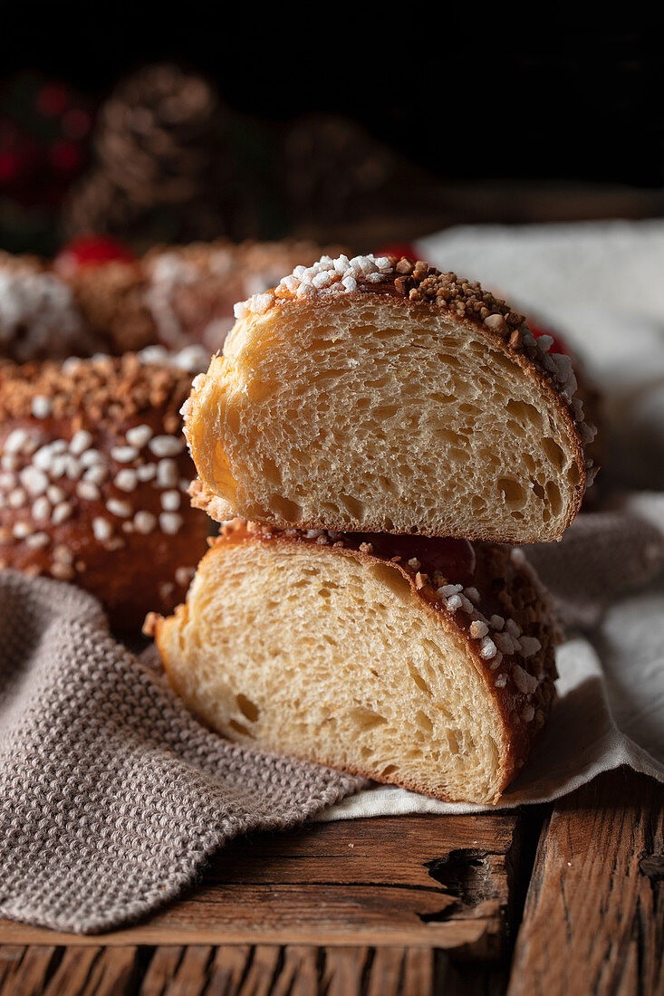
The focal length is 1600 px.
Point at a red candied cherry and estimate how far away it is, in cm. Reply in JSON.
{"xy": [91, 253], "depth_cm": 45.3}
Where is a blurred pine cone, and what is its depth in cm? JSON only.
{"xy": [164, 165], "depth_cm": 59.9}
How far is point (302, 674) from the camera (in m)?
0.255
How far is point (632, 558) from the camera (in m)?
0.315
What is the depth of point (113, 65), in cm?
69.0
